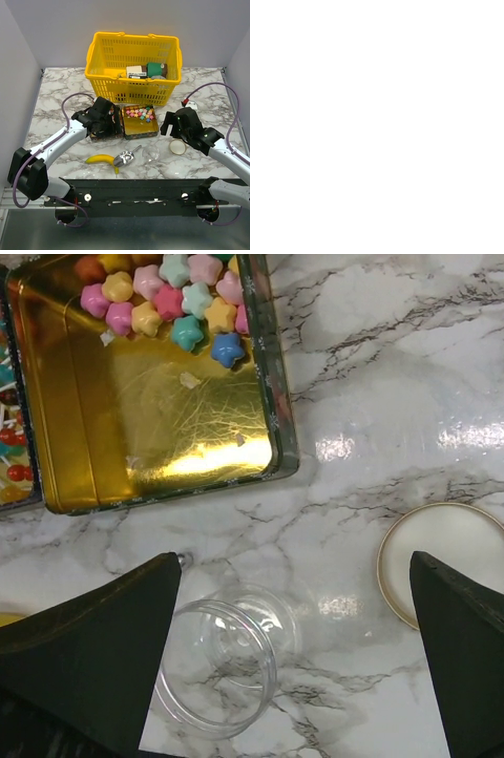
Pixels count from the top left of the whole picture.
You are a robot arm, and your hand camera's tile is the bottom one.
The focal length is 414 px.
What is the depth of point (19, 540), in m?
0.35
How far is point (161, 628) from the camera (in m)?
0.13
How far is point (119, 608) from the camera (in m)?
0.10
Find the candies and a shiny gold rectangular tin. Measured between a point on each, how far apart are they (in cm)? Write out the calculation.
Candies: pixel (171, 302), depth ≈ 28.3 cm
Shiny gold rectangular tin: pixel (171, 412), depth ≈ 30.4 cm
Offset in the image plane ≈ 7.2 cm
Depth offset = 30.4 − 28.3 = 2.1 cm
Straight-line distance = √(offset in the image plane² + depth offset²) = √(7.2² + 2.1²) = 7.5 cm
